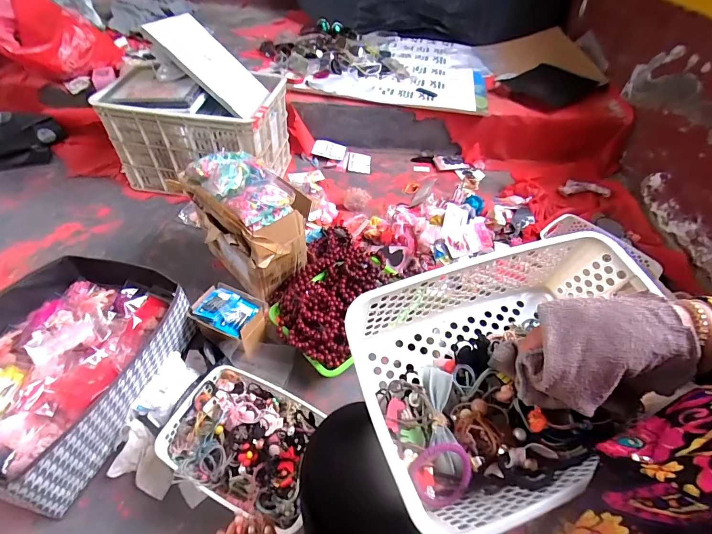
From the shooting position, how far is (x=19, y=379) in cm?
66.0

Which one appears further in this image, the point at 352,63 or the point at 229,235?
the point at 352,63

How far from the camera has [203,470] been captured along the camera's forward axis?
0.623m

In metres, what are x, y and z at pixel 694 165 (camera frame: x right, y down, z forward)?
(1.071, -0.322, 1.170)

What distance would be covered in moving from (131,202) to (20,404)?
2.654ft

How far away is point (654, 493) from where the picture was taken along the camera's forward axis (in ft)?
0.682

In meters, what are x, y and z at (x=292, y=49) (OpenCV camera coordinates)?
(-0.315, -1.075, 1.823)

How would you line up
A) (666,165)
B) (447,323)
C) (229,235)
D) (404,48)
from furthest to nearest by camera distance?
1. (404,48)
2. (666,165)
3. (229,235)
4. (447,323)

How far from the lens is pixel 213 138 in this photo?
113.5cm

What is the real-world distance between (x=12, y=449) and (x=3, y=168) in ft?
4.053

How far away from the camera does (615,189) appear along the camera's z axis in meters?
1.358

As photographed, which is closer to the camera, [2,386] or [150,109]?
[2,386]

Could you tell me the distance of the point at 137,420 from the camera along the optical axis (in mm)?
720

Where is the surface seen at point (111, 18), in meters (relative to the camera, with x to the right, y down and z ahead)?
(-1.376, -1.398, 2.078)

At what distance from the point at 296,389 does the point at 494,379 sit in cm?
54.6

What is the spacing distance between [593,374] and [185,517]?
712mm

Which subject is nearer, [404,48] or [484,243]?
[484,243]

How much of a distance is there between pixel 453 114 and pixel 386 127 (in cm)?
27.7

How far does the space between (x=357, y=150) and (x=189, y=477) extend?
1.297 m

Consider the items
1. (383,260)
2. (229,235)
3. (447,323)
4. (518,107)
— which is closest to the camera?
(447,323)

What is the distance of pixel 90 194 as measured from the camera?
52.21 inches

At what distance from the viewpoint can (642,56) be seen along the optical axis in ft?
4.571

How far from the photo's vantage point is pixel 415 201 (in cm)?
131.4
